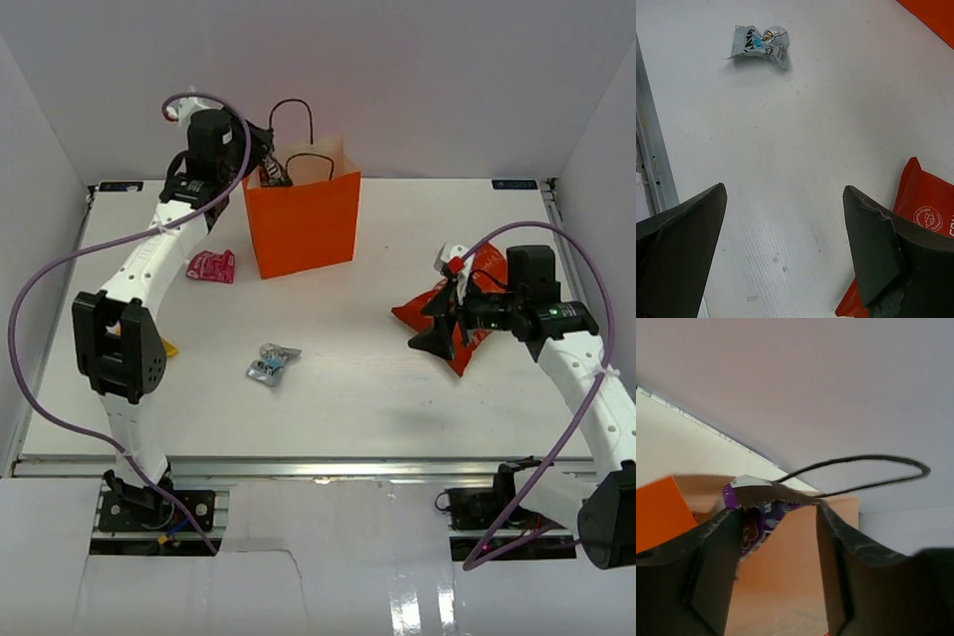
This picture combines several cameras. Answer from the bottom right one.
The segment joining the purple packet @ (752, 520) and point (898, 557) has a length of 10 cm.
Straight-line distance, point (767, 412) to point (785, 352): 13 cm.
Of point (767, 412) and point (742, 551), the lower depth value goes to point (742, 551).
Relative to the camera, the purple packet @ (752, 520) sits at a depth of 15 cm.
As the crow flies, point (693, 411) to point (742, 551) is 37 cm.
